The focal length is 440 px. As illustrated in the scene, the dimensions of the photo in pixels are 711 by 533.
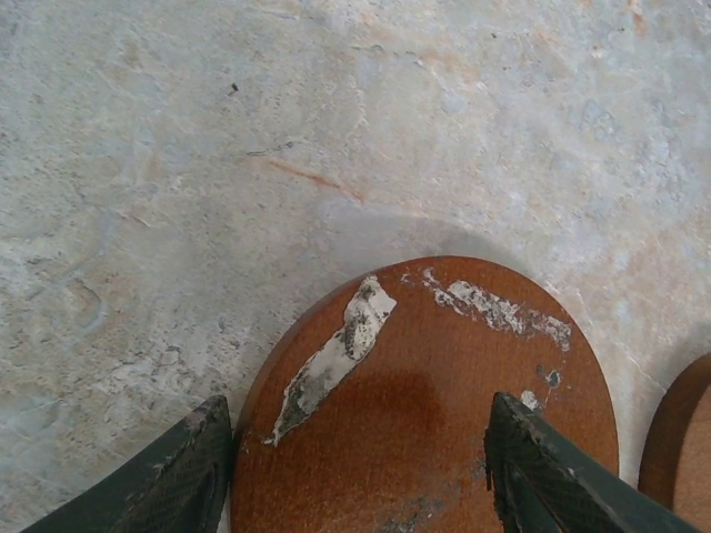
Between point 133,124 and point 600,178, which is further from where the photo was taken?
point 600,178

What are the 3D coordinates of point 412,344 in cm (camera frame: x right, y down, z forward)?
(1.4, 1.8, 10.3)

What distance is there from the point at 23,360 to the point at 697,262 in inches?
8.37

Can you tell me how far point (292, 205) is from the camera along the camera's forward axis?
10.9 cm

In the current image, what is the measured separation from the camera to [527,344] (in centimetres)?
11.5

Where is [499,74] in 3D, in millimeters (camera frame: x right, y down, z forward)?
(46, -62, 138)

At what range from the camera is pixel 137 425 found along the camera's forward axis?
0.093 metres

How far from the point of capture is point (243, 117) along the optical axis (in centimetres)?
10.7

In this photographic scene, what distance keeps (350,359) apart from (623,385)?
10.4cm

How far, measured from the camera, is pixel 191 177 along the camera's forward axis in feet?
0.333

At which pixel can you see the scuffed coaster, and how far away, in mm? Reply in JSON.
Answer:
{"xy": [433, 400], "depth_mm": 104}

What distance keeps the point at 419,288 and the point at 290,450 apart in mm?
46

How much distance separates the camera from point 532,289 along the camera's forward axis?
0.386 ft

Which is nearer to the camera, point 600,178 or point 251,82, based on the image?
point 251,82

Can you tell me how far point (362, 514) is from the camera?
95 mm

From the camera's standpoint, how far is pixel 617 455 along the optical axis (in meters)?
0.125

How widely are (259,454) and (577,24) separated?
0.562ft

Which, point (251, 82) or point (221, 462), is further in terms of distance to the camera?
point (251, 82)
